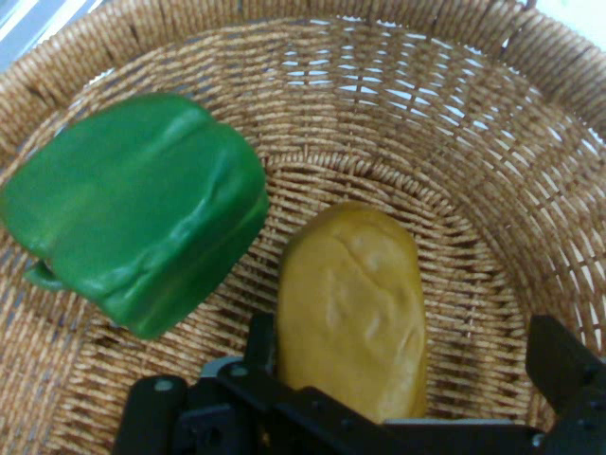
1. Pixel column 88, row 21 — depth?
6.9 inches.
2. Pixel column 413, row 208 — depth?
8.5 inches.
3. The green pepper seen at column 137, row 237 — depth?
6.4 inches.
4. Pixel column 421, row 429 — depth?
4.3 inches.
